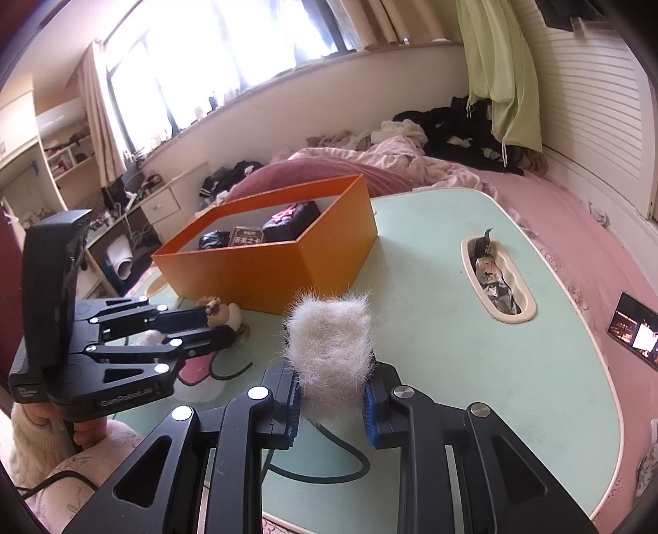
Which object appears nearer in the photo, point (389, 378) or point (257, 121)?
point (389, 378)

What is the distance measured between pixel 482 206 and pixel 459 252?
0.100m

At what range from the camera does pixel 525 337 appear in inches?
4.57

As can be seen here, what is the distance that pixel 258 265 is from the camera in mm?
169

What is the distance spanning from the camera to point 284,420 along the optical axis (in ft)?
0.229

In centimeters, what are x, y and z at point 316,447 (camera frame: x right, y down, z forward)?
(-0.7, 8.7, 11.1)

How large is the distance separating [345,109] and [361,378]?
1.401 m

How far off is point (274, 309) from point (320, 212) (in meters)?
0.117

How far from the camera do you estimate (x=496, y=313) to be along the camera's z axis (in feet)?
0.448

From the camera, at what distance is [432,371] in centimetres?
12.6

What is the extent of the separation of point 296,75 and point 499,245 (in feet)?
4.634

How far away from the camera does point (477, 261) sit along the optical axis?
0.191 metres

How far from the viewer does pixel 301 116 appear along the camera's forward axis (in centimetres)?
119.5

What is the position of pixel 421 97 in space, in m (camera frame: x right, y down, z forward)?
(0.472, -0.927, 0.986)

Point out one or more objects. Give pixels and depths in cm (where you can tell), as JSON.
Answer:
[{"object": "orange box", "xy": [263, 271], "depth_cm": 17.1}, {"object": "black cable", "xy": [57, 477]}, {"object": "white fluffy tuft", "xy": [329, 337], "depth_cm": 9.6}, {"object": "recessed tray", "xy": [530, 312], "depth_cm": 12.6}, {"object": "figurine", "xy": [218, 314], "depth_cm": 17.6}]

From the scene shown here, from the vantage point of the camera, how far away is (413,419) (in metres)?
0.064

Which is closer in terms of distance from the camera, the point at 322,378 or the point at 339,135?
the point at 322,378

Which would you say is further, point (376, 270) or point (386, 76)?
point (386, 76)
